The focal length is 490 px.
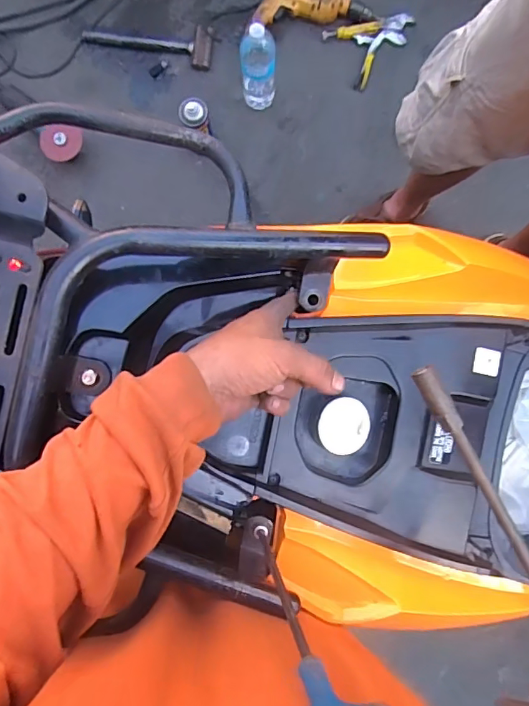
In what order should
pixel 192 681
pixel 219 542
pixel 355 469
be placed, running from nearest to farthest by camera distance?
pixel 192 681 → pixel 219 542 → pixel 355 469

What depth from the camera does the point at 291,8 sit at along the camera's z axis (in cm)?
114.3

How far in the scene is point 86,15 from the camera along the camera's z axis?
117.8 centimetres

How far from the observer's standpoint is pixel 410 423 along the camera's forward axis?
0.479 meters

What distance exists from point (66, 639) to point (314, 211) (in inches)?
43.51

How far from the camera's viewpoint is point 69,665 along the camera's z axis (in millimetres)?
274

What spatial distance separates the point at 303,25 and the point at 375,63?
0.636 feet

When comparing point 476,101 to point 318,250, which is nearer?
point 318,250

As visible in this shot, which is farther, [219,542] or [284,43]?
[284,43]

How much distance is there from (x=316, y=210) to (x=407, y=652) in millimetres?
1167

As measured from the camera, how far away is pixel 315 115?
1212 millimetres

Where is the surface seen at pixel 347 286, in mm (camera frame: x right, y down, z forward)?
(76, -61, 447)

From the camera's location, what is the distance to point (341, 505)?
46.7 centimetres

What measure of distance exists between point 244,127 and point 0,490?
3.752 ft

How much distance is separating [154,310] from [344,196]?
0.959m

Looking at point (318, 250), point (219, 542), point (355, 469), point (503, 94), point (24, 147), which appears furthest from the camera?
point (24, 147)

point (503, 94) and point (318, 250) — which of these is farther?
point (503, 94)

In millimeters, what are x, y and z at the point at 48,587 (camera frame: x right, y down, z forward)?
(-119, 129, 267)

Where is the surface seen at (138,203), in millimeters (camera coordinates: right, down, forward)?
(-312, -371, 1211)

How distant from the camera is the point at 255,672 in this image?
304mm

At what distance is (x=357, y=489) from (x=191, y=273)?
0.845ft

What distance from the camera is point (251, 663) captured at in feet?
1.028

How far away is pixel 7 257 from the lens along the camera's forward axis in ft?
1.062
